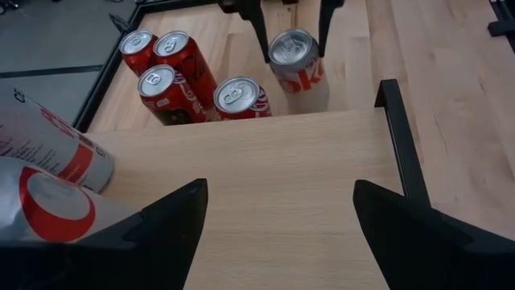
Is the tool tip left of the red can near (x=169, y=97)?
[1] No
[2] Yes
1

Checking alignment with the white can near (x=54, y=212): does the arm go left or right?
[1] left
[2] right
1

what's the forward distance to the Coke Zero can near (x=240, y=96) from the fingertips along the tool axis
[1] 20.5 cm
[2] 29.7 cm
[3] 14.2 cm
1

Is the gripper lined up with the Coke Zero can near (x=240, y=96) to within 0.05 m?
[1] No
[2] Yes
2

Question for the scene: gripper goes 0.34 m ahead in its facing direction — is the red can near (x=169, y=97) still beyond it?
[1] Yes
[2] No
2

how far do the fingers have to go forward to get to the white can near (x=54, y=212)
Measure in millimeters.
12 mm

